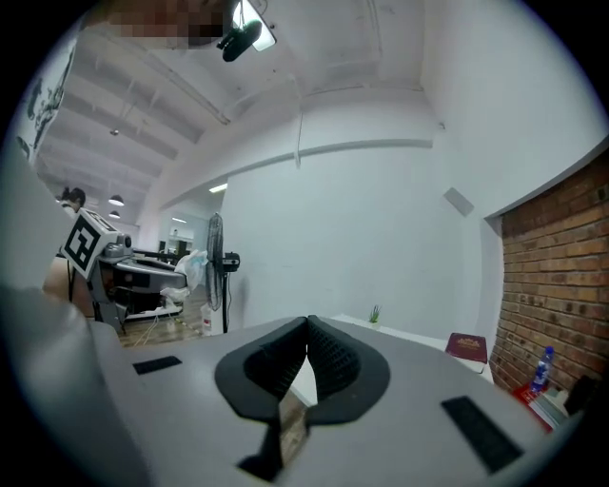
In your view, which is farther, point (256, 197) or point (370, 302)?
point (256, 197)

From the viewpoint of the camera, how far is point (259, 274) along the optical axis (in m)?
1.411

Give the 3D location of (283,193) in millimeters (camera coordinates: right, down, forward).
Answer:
(-237, -515, 1443)

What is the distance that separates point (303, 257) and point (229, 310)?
1137 millimetres

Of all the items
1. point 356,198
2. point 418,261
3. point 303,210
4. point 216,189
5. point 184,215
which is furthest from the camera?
point 184,215

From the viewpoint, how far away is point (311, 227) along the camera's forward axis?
127.3cm

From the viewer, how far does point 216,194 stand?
101.07 inches

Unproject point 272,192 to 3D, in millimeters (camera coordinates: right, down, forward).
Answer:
(-362, -549, 1497)

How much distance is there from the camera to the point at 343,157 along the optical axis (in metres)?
1.257

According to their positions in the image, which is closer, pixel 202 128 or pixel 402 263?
pixel 402 263

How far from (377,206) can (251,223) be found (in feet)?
4.188

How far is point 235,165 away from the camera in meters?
1.753

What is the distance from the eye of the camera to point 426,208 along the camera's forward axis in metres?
0.940

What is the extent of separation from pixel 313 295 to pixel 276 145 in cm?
172.1

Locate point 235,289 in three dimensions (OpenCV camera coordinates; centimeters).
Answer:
(-80.4, 53.5, 150.6)

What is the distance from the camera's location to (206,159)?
7.106ft

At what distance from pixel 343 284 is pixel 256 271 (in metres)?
0.872

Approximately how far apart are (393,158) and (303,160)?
903 millimetres

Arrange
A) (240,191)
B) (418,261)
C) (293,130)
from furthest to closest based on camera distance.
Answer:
1. (240,191)
2. (293,130)
3. (418,261)

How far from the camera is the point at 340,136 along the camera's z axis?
1238mm

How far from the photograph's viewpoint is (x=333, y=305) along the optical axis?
1.107 m

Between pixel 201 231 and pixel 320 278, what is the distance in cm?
399.3

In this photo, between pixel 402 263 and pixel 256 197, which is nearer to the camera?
pixel 402 263
